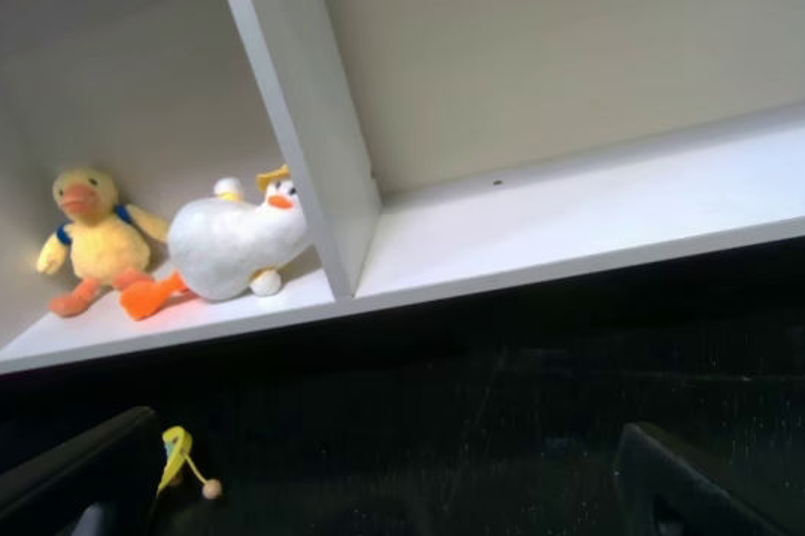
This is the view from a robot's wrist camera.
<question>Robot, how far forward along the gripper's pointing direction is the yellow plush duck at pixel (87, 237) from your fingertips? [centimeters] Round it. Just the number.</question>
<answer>31</answer>
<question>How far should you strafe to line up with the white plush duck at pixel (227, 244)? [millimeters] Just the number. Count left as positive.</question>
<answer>122</answer>
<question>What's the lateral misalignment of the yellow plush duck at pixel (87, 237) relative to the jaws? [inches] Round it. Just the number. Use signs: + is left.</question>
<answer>11</answer>
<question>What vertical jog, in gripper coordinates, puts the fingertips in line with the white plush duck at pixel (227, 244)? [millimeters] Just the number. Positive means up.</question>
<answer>-71</answer>
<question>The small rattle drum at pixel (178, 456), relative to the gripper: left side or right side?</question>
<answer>left</answer>
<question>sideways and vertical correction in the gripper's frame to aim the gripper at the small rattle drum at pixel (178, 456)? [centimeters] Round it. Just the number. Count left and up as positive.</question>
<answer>15, -19</answer>
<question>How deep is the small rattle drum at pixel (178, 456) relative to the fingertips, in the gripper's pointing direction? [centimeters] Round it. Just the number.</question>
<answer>16</answer>
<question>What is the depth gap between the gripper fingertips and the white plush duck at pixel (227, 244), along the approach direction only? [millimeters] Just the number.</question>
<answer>235</answer>
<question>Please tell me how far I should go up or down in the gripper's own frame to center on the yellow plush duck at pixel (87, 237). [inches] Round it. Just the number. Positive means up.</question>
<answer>-4</answer>
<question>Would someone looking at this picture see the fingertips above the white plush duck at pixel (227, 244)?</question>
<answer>no</answer>
